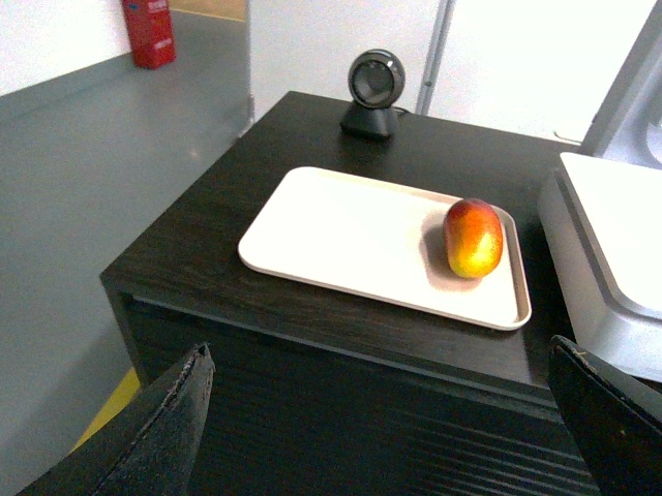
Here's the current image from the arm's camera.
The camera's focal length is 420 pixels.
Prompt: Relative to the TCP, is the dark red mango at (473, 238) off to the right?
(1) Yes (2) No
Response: 1

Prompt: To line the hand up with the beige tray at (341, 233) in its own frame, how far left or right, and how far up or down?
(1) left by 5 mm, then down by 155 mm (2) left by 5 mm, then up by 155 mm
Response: 1

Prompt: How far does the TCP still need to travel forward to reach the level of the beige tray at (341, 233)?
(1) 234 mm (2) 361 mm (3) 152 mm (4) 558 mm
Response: 2

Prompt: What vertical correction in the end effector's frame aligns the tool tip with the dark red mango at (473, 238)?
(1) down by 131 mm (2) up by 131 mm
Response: 1

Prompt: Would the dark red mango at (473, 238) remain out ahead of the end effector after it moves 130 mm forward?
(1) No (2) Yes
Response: 2

